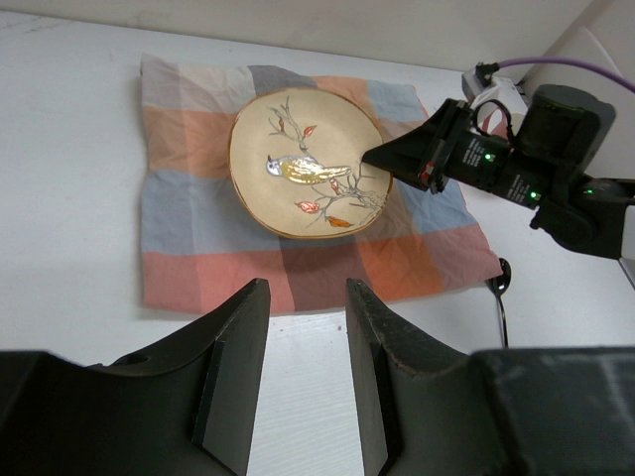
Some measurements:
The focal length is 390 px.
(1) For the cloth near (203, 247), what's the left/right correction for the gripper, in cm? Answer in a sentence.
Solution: To be in line with the cloth near (203, 247), the fingertips should slide 12.6 centimetres to the left.
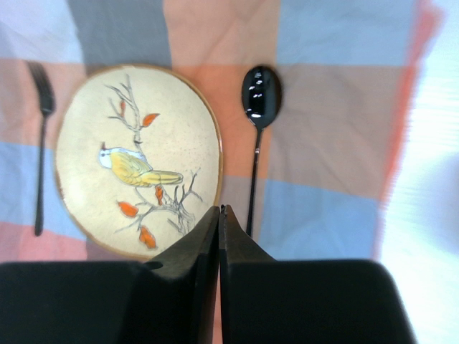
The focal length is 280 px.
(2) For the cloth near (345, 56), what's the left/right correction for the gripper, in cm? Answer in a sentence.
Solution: To be in line with the cloth near (345, 56), the fingertips should slide 9.9 centimetres to the right.
